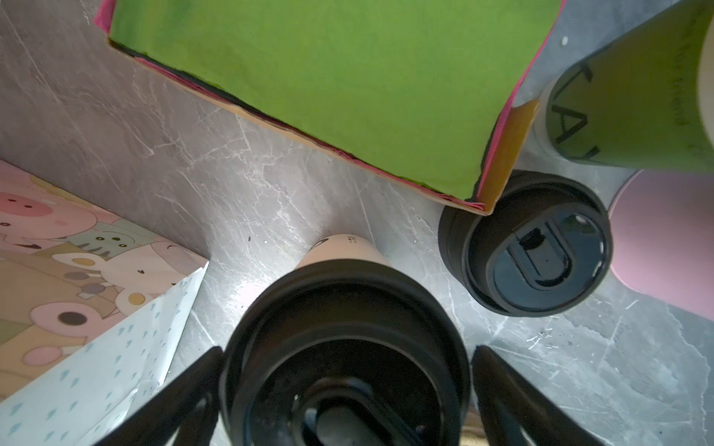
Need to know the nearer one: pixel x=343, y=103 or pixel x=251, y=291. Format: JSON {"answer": "pixel x=343, y=103"}
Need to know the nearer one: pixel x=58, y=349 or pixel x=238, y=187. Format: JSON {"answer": "pixel x=58, y=349"}
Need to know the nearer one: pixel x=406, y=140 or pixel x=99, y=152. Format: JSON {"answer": "pixel x=406, y=140"}
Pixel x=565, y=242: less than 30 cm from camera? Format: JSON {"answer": true}
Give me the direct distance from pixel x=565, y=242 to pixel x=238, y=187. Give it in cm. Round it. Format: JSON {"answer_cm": 21}
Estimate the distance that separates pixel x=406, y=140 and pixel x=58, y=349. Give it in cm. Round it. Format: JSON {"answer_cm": 17}
